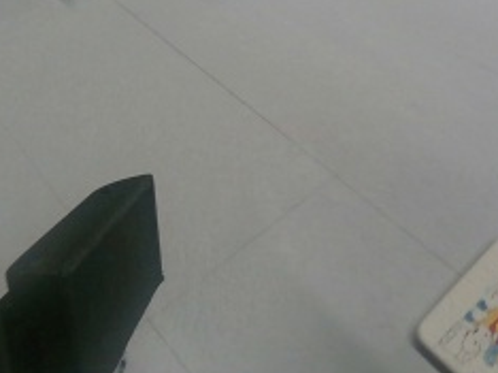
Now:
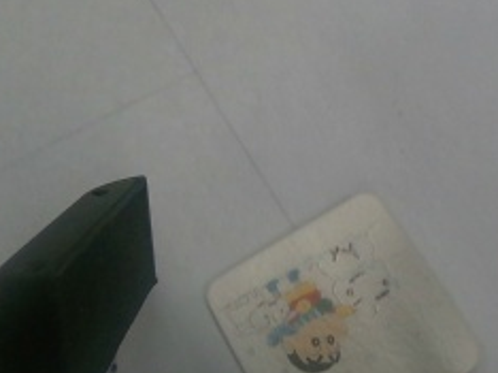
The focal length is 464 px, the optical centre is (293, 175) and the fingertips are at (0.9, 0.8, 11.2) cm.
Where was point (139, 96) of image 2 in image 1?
[299, 201]
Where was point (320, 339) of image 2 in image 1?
out of view
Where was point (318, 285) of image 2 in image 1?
out of view
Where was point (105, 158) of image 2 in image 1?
[289, 251]
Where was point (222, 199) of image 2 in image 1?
[395, 263]
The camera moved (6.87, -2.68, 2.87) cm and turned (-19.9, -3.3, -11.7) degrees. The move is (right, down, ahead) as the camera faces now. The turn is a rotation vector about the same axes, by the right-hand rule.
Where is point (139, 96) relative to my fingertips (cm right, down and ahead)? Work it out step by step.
In image 1: (299, 201)
Lens distortion: small
With the camera's turn undone = (299, 201) rotated by (19.9, 3.3, 11.7) degrees = (338, 40)
Disparity in x = 338 − 139 = 199 px
Pixels from centre = 338 − 293 = 45 px
Depth = (focal length × move right − pixels from centre × move ahead) / disparity = (464 × 6.87 − 45 × 2.87) / 199 = (3187.68 − 129.15) / 199 = 3058.53 / 199 = 15.4 cm
Right of the camera = (x − centre x) × depth / focal length = (139 − 293) × 15.4 / 464 = -5.1 cm
Down from the camera = (y − centre y) × depth / focal length = (96 − 175) × 15.4 / 464 = -2.6 cm
From the fingertips = (right, down, depth) − fingertips = (-5.1, -2.6, 15.4) − (0.9, 0.8, 11.2) = (-6.0, -3.4, 4.2) cm
Between the fingers? no
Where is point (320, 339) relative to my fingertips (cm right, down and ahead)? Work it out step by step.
In image 1: out of view, so can't triangulate
Estimated depth ≈ 12.8 cm
Right of the camera = (x − centre x) × depth / focal length = (320 − 293) × 12.8 / 464 = 0.7 cm
Down from the camera = (y − centre y) × depth / focal length = (339 − 175) × 12.8 / 464 = 4.5 cm
From the fingertips = (right, down, depth) − fingertips = (0.7, 4.5, 12.8) − (0.9, 0.8, 11.2) = (-0.2, 3.7, 1.6) cm
Between the fingers? no
